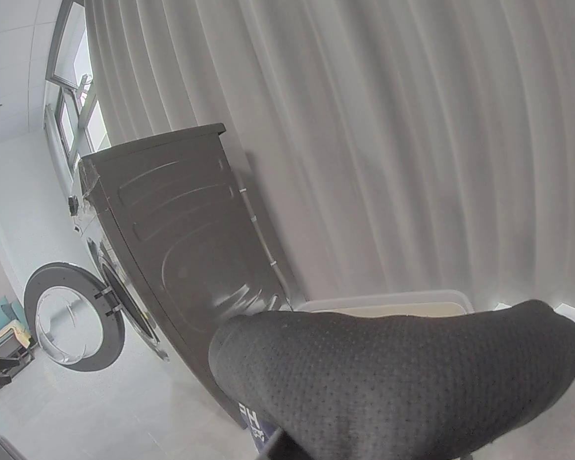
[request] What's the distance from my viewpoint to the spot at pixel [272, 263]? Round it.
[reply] 86 cm.
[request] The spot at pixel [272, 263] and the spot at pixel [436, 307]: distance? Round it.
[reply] 55 cm.
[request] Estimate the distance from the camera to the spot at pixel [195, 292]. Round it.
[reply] 65 cm.
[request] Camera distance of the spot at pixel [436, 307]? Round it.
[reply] 43 cm.
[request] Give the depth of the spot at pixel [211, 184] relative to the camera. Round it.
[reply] 72 cm.
